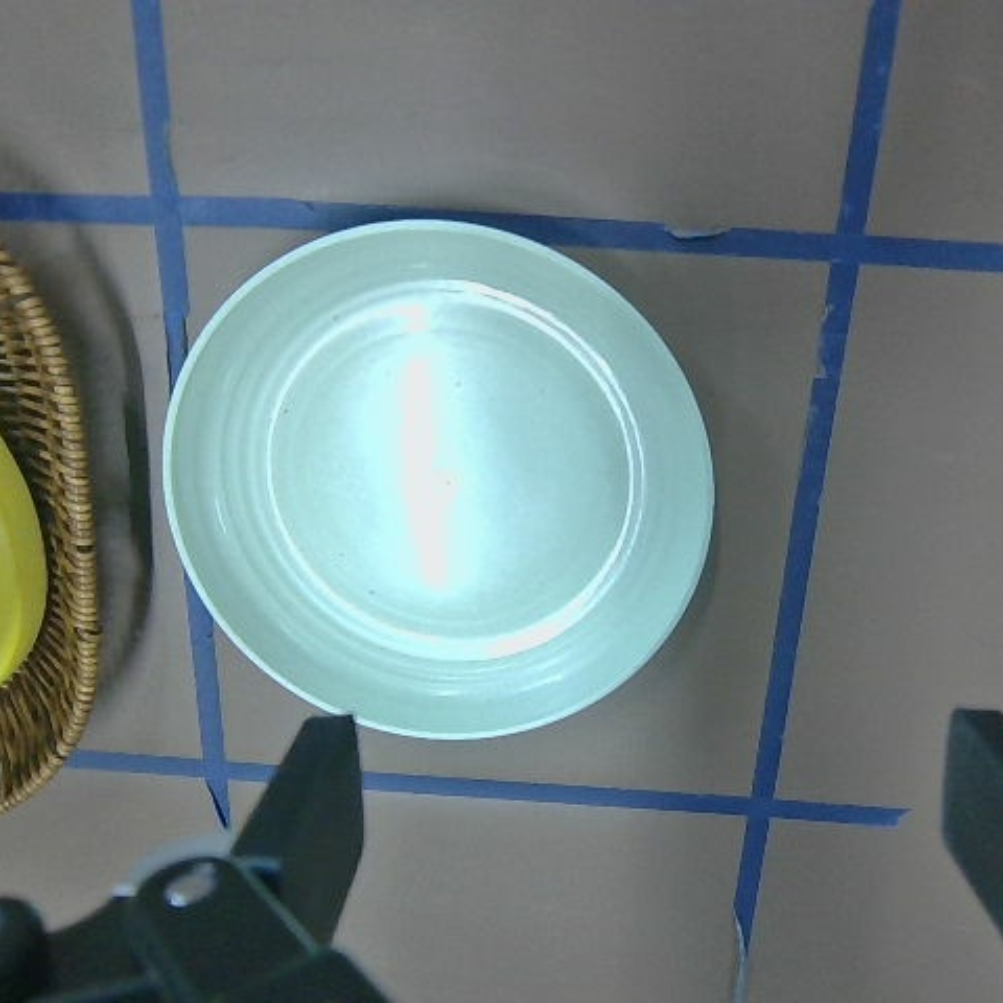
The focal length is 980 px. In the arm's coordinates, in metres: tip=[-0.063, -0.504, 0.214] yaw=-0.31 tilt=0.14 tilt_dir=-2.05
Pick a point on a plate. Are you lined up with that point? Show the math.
Plate: at (441, 464)
Spot straight below the gripper: (636, 418)
Gap right in the image ≈ -0.073 m
Gap up in the image ≈ -0.019 m
Image right, in the arm's axes = (cos(yaw), sin(yaw)) = (cos(-0.31), sin(-0.31)) = (0.952, -0.305)
Image up, in the arm's axes = (-sin(yaw), cos(yaw)) = (0.305, 0.952)
Move = gap right * image right + gap up * image up = -0.073 * (0.952, -0.305) + (-0.019) * (0.305, 0.952) = (-0.075, 0.004) m
Target = tip + move = (-0.063, -0.504) + (-0.075, 0.004) = (-0.138, -0.500) m
Length of the move = sqrt((-0.075)^2 + 0.004^2) = 0.075 m
Lined up (within 0.02 m)? 0.075 >= 0.02, so no
